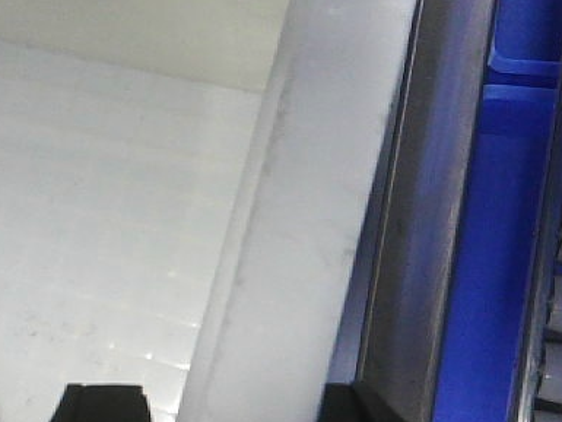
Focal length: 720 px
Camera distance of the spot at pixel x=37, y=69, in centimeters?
33.3 centimeters
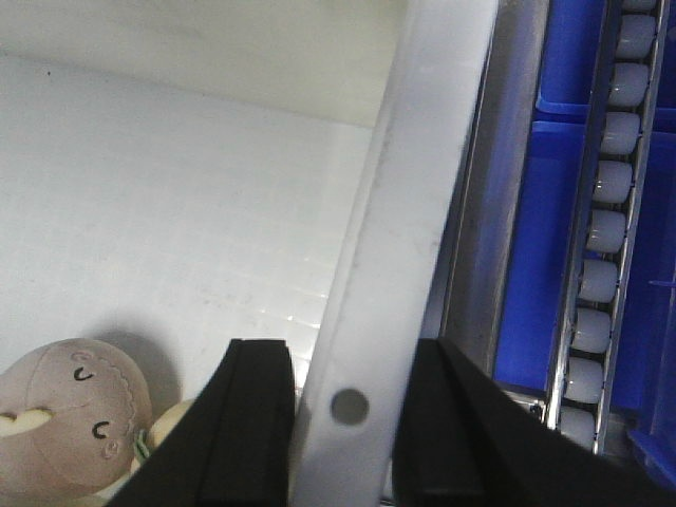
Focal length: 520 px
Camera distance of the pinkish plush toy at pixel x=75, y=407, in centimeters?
25.0 centimeters
